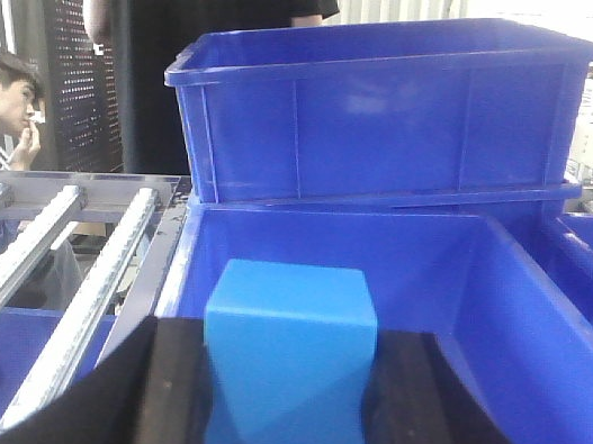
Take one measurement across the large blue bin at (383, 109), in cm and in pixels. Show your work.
Actual size ≈ 43.3 cm
Endpoints: (182, 120), (580, 100)
Size in the image = √((580 − 182)² + (120 − 100)²) = 399 px
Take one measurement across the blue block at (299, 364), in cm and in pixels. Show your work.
Actual size ≈ 3.2 cm
Endpoints: (210, 357), (368, 370)
Size in the image = √((368 − 210)² + (370 − 357)²) = 159 px
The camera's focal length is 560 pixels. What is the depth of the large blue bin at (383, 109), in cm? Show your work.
Distance = focal length × actual size / size in the image = 560 × 43.3 / 399 = 60.8 cm
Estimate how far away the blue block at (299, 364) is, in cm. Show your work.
Distance = focal length × actual size / size in the image = 560 × 3.2 / 159 = 11.3 cm
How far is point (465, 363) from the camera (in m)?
0.659
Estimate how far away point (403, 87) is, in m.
0.606
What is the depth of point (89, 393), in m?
0.090
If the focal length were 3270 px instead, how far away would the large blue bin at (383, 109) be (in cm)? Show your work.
Distance = focal length × actual size / size in the image = 3270 × 43.3 / 399 = 354.9 cm
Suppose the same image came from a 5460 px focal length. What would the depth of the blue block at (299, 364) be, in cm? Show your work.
Distance = focal length × actual size / size in the image = 5460 × 3.2 / 159 = 109.9 cm
